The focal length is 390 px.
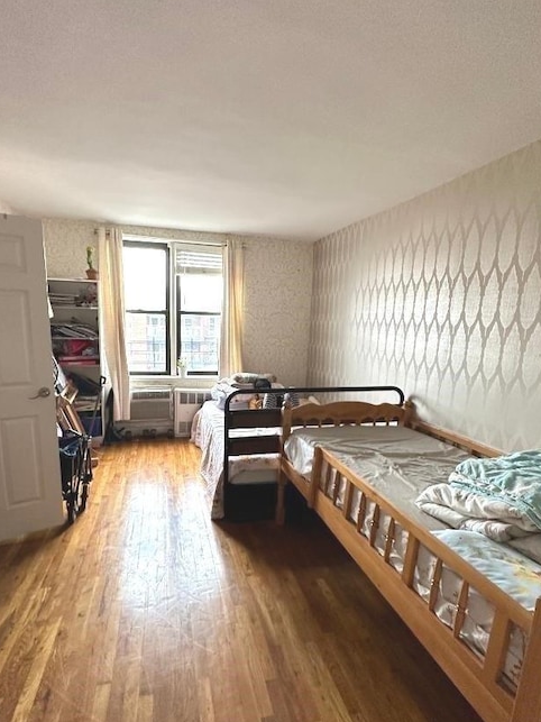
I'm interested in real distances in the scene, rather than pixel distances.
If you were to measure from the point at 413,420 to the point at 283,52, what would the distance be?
2.33m

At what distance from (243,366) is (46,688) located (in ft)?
11.9

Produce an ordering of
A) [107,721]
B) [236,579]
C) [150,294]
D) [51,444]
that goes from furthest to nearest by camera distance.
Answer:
[150,294], [51,444], [236,579], [107,721]

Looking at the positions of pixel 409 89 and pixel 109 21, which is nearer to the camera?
pixel 109 21

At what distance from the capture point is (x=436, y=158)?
2274 millimetres

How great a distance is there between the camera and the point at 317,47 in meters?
1.39

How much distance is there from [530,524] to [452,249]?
1.84m

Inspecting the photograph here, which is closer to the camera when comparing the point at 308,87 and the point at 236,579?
the point at 308,87

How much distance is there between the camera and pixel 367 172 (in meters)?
2.50

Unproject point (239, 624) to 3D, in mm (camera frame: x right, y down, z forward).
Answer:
(-146, 1228, 1694)

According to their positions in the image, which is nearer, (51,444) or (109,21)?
(109,21)

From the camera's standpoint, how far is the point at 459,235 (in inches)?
98.8

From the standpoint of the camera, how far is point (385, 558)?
57.6 inches

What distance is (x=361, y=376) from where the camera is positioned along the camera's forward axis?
3610 millimetres

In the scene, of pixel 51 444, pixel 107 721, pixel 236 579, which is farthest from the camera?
pixel 51 444

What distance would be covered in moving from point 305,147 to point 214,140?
1.59 feet

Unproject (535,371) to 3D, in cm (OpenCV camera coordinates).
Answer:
(134, 6, 201)

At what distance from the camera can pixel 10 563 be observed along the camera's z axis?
2.05 m

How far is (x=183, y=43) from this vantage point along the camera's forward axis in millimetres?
1378

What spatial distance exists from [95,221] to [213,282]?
1.40 meters

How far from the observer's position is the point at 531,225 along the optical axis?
2.07m

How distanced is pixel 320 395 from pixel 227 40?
11.1 feet

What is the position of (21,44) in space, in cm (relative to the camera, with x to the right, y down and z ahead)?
(-86, -108, 139)
